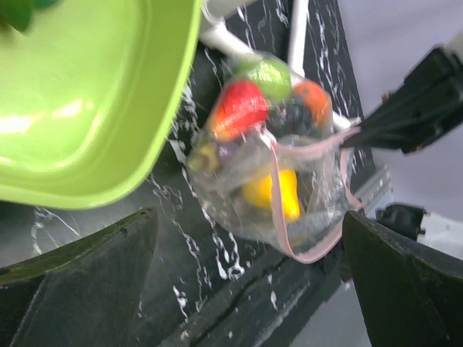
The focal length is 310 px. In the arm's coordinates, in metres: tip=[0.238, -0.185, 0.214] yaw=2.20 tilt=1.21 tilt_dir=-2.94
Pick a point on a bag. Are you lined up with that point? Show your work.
Bag: at (268, 166)
Spot straight below the gripper: (88, 215)
Error right in the picture: about 0.102 m
Error up in the picture: about 0.045 m
Picture right, in the arm's axes = (cos(yaw), sin(yaw)) = (cos(2.20), sin(2.20)) = (-0.589, 0.808)
Picture up, in the arm's axes = (-sin(yaw), cos(yaw)) = (-0.808, -0.589)
Move = error right * picture right + error up * picture up = 0.102 * (-0.589, 0.808) + 0.045 * (-0.808, -0.589) = (-0.096, 0.056) m
Goal = tip + move = (0.238, -0.185) + (-0.096, 0.056) = (0.142, -0.129) m
Distance to move = sqrt((-0.096)^2 + 0.056^2) = 0.111 m
Lined up (within 0.02 m)? 0.111 >= 0.02, so no
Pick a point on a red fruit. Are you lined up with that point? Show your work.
Red fruit: at (242, 108)
Spot straight below the gripper: (88, 215)
Error right in the picture: about 0.121 m
Error up in the picture: about 0.116 m
Picture right, in the arm's axes = (cos(yaw), sin(yaw)) = (cos(2.20), sin(2.20)) = (-0.589, 0.808)
Picture up, in the arm's axes = (-sin(yaw), cos(yaw)) = (-0.808, -0.589)
Move = error right * picture right + error up * picture up = 0.121 * (-0.589, 0.808) + 0.116 * (-0.808, -0.589) = (-0.165, 0.029) m
Goal = tip + move = (0.238, -0.185) + (-0.165, 0.029) = (0.073, -0.156) m
Distance to move = sqrt((-0.165)^2 + 0.029^2) = 0.168 m
Lined up (within 0.02 m)? 0.168 >= 0.02, so no
